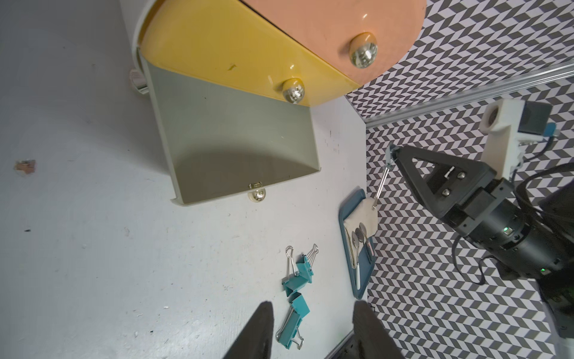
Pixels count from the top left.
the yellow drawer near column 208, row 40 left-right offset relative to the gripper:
Left by 2.4 inches
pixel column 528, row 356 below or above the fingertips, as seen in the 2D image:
Below
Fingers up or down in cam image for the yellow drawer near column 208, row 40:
Up
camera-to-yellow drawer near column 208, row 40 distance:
5.0 inches
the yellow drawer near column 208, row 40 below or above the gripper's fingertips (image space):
Above
